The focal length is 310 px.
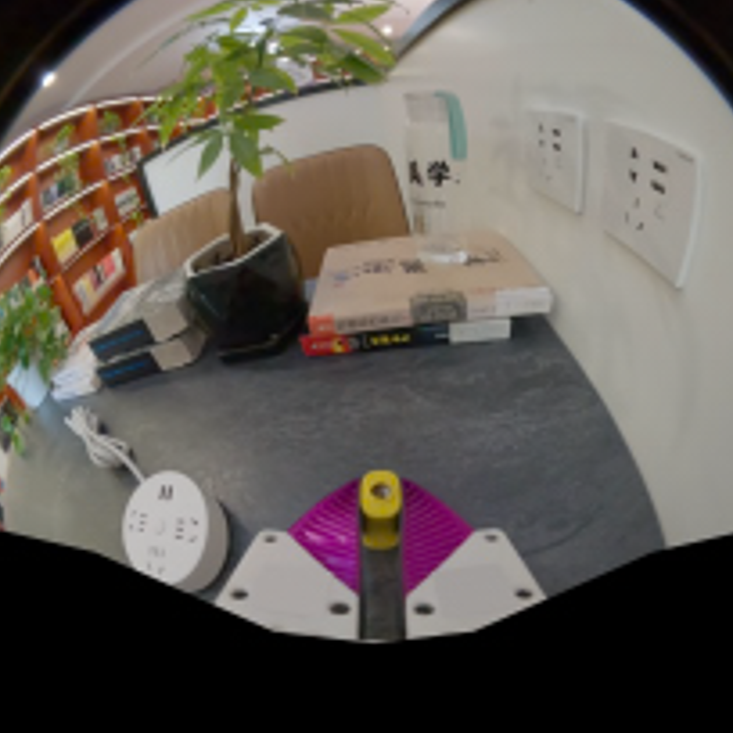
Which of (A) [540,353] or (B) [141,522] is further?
(A) [540,353]

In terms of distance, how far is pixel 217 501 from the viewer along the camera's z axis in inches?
8.68

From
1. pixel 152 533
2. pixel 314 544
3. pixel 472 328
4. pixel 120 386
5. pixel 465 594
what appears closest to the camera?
pixel 465 594

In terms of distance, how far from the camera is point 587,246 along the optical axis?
0.20 metres

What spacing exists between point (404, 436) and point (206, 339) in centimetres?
30.9

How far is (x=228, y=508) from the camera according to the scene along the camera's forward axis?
21.6 cm

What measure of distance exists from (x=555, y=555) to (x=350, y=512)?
14.7 cm

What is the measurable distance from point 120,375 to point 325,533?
439mm

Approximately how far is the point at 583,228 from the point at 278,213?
0.77m

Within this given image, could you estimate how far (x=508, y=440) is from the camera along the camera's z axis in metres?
0.22

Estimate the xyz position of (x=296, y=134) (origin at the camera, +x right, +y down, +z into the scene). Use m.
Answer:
(-0.300, -0.962, 1.021)

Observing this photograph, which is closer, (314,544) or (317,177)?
(314,544)

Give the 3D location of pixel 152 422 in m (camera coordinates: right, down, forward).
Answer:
(-0.250, 0.067, 0.300)

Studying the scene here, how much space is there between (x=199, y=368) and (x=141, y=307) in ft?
0.40

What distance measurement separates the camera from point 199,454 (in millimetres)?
258

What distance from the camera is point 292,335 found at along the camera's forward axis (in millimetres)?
347

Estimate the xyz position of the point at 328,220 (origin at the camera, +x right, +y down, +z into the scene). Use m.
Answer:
(-0.105, -0.398, 0.794)

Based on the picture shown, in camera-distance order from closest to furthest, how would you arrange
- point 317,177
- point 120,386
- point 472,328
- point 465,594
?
point 465,594 < point 472,328 < point 120,386 < point 317,177

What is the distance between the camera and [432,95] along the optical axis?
195 mm

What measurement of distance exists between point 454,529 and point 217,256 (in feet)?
1.24

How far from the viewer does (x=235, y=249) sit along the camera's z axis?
0.30m

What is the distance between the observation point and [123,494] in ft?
0.76
